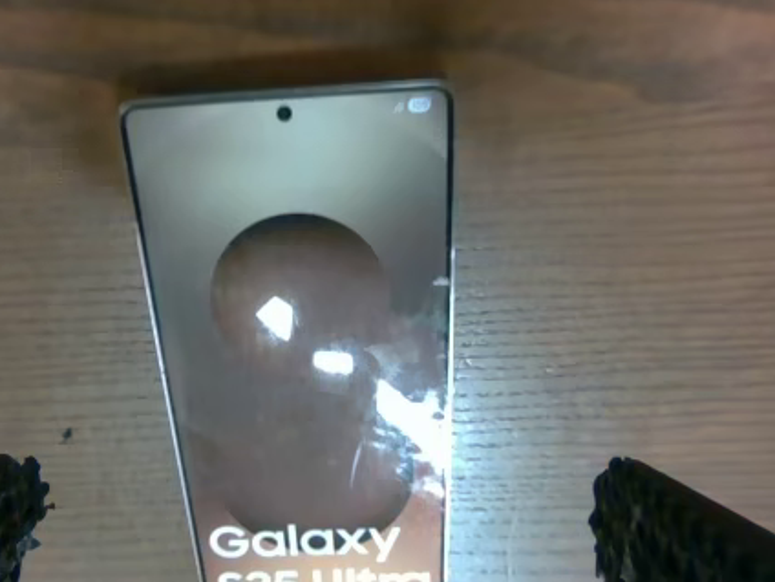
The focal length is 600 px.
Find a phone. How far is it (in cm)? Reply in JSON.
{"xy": [289, 180], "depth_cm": 14.2}
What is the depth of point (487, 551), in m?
0.195
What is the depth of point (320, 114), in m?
0.136
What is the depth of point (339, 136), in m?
0.138
